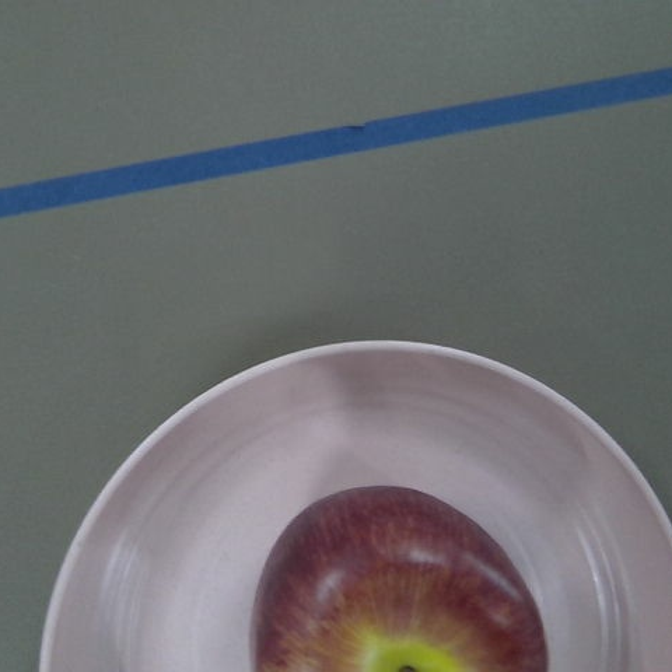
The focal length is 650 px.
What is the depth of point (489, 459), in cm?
21.9
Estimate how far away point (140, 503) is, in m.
0.202
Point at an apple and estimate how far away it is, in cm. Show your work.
Position in the image: (382, 580)
Edges: (261, 578), (521, 578)
Size in pixels = 521 − 261 = 260 px
True size ≈ 6.7 cm
Distance from the camera = focal length × true size ÷ size in pixels = 650 × 6.7 ÷ 260 = 16.8 cm
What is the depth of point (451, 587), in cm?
15.5
